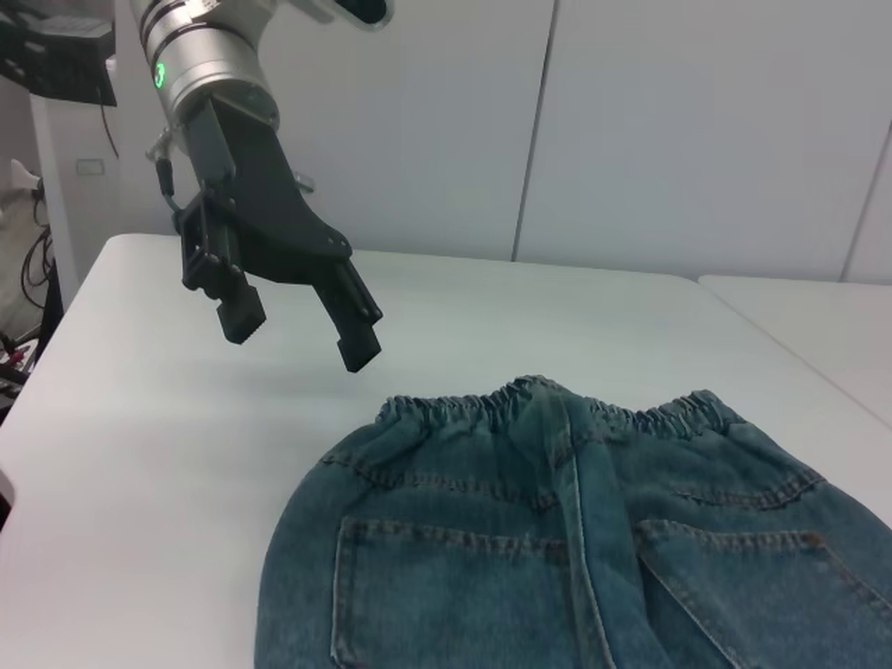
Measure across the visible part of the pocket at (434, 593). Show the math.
Actual size ≈ 10.5 cm
Edges: (335, 593), (569, 593)
Size in the image = 569 - 335 = 234 px
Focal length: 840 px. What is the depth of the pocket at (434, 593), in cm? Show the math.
Distance from the camera = focal length × actual size / size in the image = 840 × 10.5 / 234 = 37.7 cm
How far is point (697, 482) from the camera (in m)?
0.48
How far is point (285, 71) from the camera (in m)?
0.78
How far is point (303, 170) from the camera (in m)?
0.82
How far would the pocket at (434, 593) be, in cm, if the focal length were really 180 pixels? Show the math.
Distance from the camera = focal length × actual size / size in the image = 180 × 10.5 / 234 = 8.1 cm
